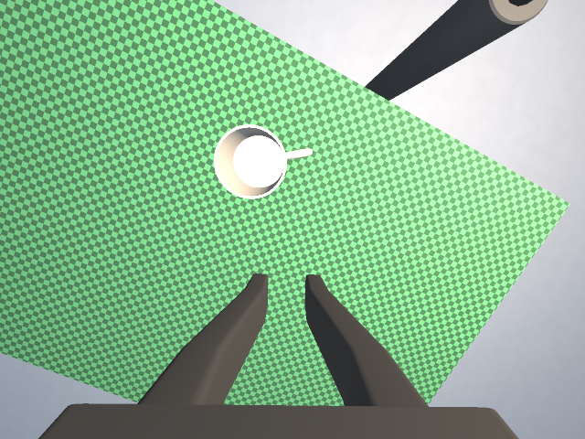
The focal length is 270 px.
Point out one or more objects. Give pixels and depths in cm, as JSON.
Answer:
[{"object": "mug", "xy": [252, 161], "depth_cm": 42.8}]

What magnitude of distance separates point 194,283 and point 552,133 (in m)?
1.53

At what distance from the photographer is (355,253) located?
469 mm

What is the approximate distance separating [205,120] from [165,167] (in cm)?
9.7

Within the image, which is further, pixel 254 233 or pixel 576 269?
pixel 576 269

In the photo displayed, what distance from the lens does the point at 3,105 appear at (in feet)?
1.33

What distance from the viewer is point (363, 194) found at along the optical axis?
1.469 feet

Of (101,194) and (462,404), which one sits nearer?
(101,194)

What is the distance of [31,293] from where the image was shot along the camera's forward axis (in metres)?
0.47

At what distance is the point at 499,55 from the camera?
1094mm

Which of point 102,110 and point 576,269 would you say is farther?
point 576,269

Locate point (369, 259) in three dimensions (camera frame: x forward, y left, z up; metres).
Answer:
(0.472, -0.134, -0.069)

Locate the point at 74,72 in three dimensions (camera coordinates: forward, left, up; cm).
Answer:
(39.8, 31.8, 21.4)

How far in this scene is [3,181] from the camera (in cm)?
42.7

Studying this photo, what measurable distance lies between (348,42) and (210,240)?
3.338ft

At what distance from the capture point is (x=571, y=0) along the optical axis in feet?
3.48

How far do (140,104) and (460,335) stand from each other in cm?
67.5

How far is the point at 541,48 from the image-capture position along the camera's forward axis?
109.3 cm
